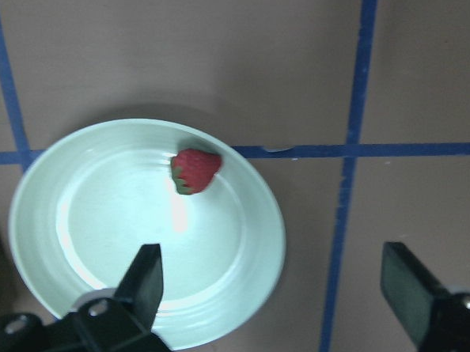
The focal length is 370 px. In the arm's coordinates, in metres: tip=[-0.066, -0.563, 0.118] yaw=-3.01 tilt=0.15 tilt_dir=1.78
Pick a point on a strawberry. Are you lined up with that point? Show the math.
Strawberry: at (195, 167)
Going straight down, the gripper lands at: (261, 158)
Error right in the image ≈ -0.044 m
Error up in the image ≈ 0.006 m, after correcting for the viewing angle (in raw pixels, the point is below the landing spot)
Image right, in the arm's axes = (cos(yaw), sin(yaw)) = (cos(-3.01), sin(-3.01)) = (-0.991, -0.131)
Image up, in the arm's axes = (-sin(yaw), cos(yaw)) = (0.131, -0.991)
Move = error right × image right + error up × image up = -0.044 × (-0.991, -0.131) + 0.006 × (0.131, -0.991) = (0.044, 0.000) m
New position = tip + move = (-0.066, -0.563) + (0.044, 0.000) = (-0.022, -0.563) m
Length of the move = √(0.044² + 0.000²) = 0.044 m
Lined up (within 0.02 m)? 0.044 ≥ 0.02, so no
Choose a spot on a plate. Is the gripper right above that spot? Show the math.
Plate: at (98, 198)
Going straight down, the gripper lands at: (261, 158)
Error right in the image ≈ -0.122 m
Error up in the image ≈ -0.027 m
Image right, in the arm's axes = (cos(yaw), sin(yaw)) = (cos(-3.01), sin(-3.01)) = (-0.991, -0.131)
Image up, in the arm's axes = (-sin(yaw), cos(yaw)) = (0.131, -0.991)
Move = error right × image right + error up × image up = -0.122 × (-0.991, -0.131) + (-0.027) × (0.131, -0.991) = (0.117, 0.043) m
New position = tip + move = (-0.066, -0.563) + (0.117, 0.043) = (0.051, -0.520) m
Length of the move = √(0.117² + 0.043²) = 0.125 m
Lined up (within 0.02 m)? 0.125 ≥ 0.02, so no
